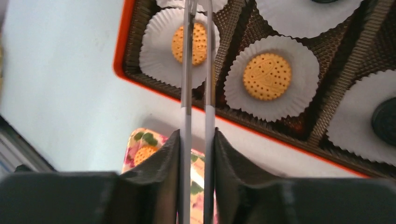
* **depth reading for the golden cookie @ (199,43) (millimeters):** 223
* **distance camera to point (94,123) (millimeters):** 316
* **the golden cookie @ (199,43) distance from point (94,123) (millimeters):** 211
